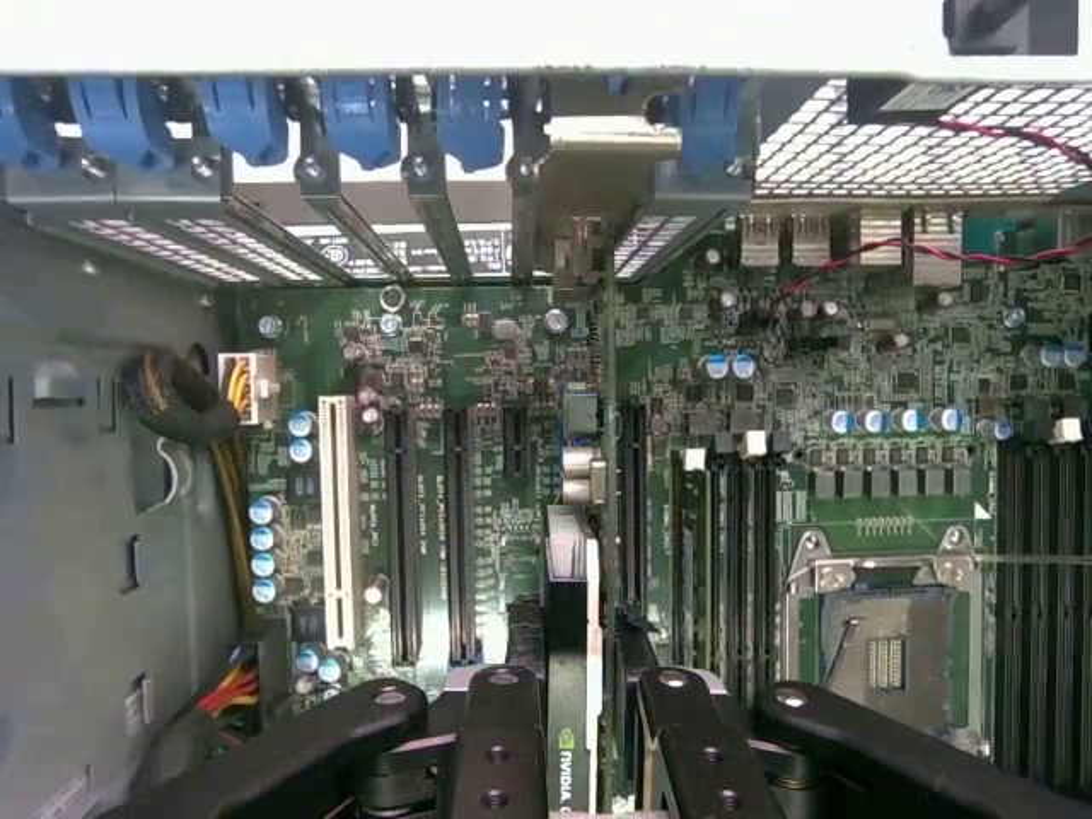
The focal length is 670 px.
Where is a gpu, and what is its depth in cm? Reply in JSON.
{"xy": [574, 598], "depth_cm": 13.3}
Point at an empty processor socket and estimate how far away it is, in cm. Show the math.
Position in the image: (888, 640)
Edges: (821, 661), (951, 661)
Size in pixels = 951 − 821 = 130 px
Physical size ≈ 5.1 cm
Distance from the camera = focal length × physical size ÷ size in pixels = 670 × 5.1 ÷ 130 = 26.3 cm
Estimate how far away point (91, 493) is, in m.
0.16
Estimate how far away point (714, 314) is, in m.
0.24
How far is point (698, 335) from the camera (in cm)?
24.3
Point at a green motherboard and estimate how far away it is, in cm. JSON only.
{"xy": [853, 393], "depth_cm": 24.6}
